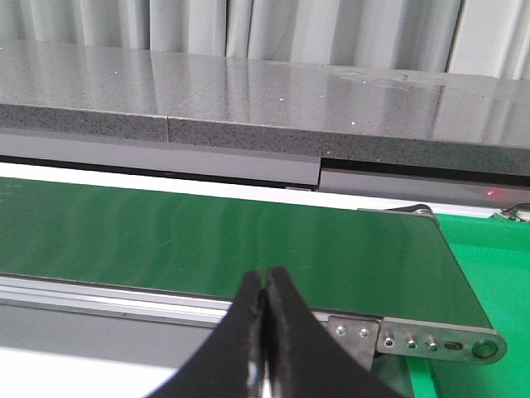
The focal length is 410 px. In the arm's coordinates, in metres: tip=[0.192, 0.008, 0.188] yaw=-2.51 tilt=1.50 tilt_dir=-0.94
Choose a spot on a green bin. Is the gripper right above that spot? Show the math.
Green bin: pixel (498, 257)
Spot straight below the gripper: below the image
Error right in the image: about 0.265 m
Error up in the image: about 0.303 m
Image right, in the arm's axes = (cos(yaw), sin(yaw)) = (cos(-2.51), sin(-2.51)) = (-0.807, -0.590)
Image up, in the arm's axes = (-sin(yaw), cos(yaw)) = (0.590, -0.807)
Move = error right * image right + error up * image up = 0.265 * (-0.807, -0.590) + 0.303 * (0.590, -0.807) = (-0.035, -0.401) m
Goal = tip + move = (0.192, 0.008) + (-0.035, -0.401) = (0.157, -0.393) m
Length of the move = sqrt((-0.035)^2 + (-0.401)^2) = 0.403 m
Lined up (within 0.02 m)? 0.403 >= 0.02, so no
